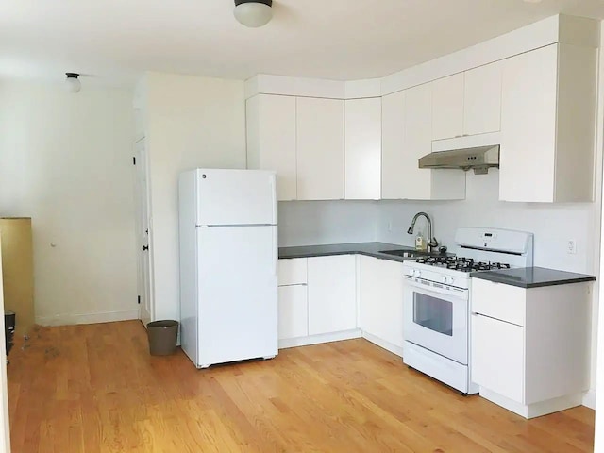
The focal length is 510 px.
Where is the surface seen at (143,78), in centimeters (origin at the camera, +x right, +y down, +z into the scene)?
(-145, -136, 468)

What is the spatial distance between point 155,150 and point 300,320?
2031 millimetres

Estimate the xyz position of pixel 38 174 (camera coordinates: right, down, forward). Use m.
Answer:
(-2.72, -0.54, 5.27)

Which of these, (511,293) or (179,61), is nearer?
(511,293)

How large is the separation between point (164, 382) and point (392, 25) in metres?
3.04

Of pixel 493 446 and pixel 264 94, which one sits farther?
pixel 264 94

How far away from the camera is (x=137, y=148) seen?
17.9 feet

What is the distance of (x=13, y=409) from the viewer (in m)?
3.38

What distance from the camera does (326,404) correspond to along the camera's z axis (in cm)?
349

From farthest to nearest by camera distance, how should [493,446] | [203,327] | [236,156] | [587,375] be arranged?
[236,156] > [203,327] > [587,375] > [493,446]

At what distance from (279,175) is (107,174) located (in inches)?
81.1

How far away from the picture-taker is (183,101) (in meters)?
4.67

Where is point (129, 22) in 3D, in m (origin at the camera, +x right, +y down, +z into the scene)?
(-1.09, -1.29, 3.22)

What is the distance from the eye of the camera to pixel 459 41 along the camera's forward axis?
369 centimetres

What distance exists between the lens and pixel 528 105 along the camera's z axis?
11.0ft

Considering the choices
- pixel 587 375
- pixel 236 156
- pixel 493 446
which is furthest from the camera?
pixel 236 156

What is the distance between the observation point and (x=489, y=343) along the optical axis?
134 inches

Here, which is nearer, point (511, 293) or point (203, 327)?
point (511, 293)

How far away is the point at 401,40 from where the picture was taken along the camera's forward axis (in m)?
3.64

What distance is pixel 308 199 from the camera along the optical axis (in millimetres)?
4918

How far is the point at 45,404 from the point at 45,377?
565 mm

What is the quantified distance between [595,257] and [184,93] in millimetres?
3573

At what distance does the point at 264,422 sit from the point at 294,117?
2.75 m
